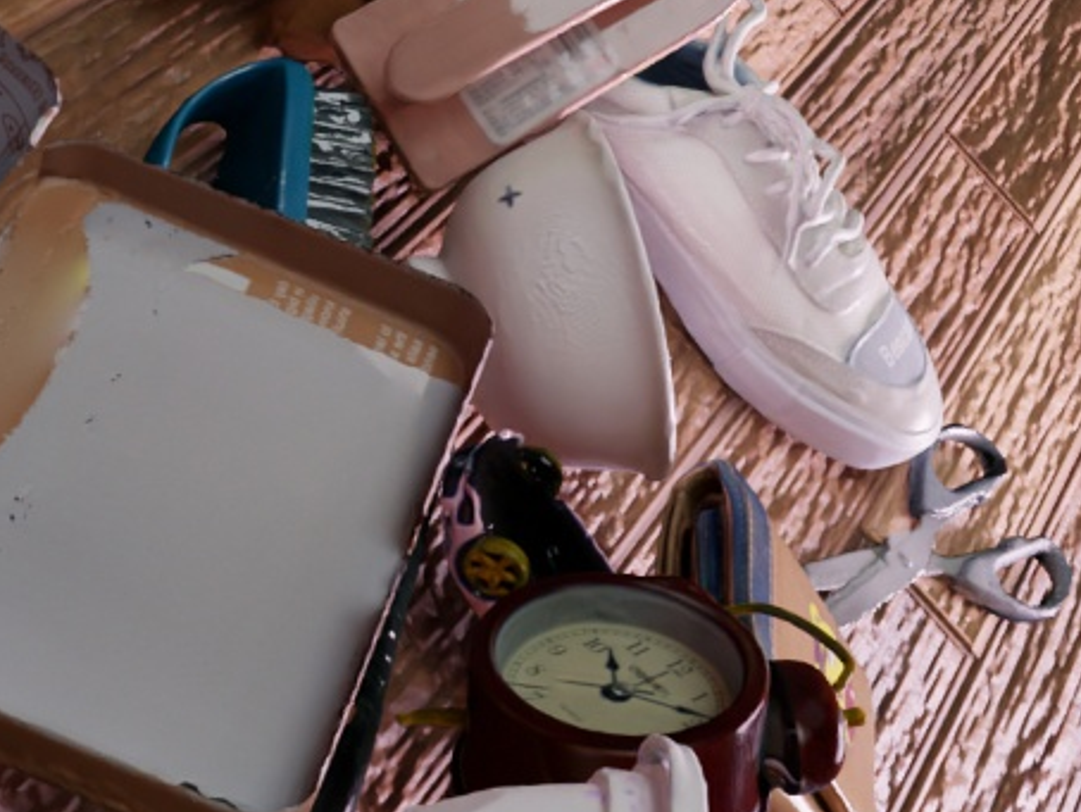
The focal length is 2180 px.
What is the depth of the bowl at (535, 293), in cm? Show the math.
Opposite edges: (511, 150), (659, 480)
Real span ≈ 11.2 cm
Span in pixels = √((659 - 511)² + (480 - 150)²) = 362 px
Depth = focal length · real span / span in pixels = 2180 · 11.2 / 362 = 67.4 cm
